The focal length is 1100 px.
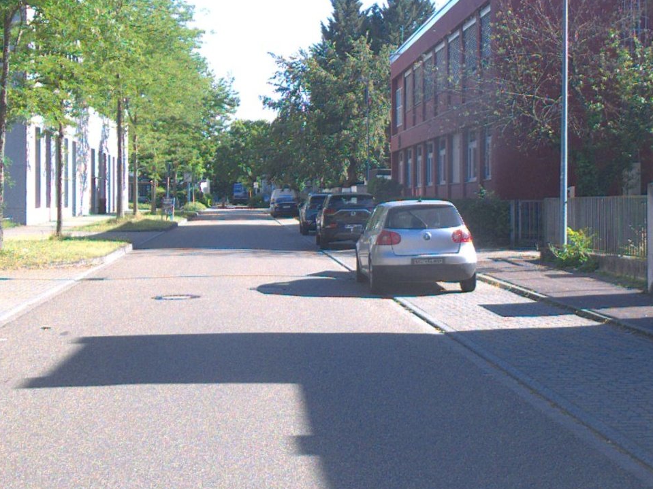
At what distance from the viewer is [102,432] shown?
23.8 ft

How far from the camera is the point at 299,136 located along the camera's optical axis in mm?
72394

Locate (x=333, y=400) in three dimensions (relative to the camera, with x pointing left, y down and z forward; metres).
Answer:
(-0.05, 1.14, 8.53)

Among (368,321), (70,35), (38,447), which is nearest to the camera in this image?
(38,447)

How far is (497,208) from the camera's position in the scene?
105ft

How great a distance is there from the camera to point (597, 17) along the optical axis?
1389 inches

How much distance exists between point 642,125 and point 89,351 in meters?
24.5

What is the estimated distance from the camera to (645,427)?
763 cm

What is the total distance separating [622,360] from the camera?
10.6 metres

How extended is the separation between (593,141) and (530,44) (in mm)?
4638

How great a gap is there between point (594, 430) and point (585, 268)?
1392 centimetres

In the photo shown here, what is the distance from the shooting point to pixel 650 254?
54.7 feet

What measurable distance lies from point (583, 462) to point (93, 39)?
68.2 ft

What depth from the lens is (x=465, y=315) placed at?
14.6 metres

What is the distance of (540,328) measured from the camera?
13110 mm

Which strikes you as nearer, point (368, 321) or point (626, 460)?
point (626, 460)

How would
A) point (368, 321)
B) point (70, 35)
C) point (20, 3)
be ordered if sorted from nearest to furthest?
point (368, 321) → point (20, 3) → point (70, 35)

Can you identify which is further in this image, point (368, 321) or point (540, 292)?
point (540, 292)

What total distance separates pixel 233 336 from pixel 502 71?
23.4 metres

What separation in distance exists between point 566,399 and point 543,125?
75.9 ft

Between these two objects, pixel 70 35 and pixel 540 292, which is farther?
pixel 70 35

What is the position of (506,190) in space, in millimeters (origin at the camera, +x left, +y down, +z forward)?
(-5741, -1641, 35339)

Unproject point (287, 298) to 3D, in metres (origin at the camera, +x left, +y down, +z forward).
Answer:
(0.62, 0.79, 17.00)
